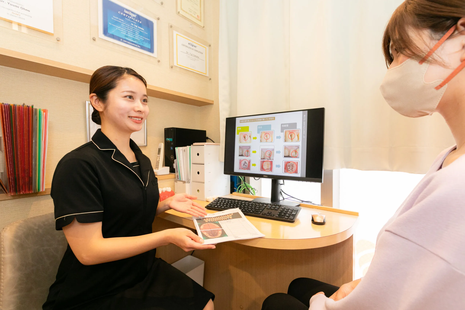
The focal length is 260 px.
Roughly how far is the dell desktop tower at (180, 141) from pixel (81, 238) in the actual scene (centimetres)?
approx. 88.4 centimeters
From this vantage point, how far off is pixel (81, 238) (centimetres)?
approx. 82.8 centimeters
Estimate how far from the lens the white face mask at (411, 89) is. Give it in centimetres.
approx. 66.1 centimeters
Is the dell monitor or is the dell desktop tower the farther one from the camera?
the dell desktop tower
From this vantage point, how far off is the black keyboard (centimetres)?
approx. 113.7 centimeters
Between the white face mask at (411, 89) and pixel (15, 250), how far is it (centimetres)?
approx. 128.8 centimeters
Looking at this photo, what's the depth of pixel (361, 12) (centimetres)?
approx. 120.0 centimeters
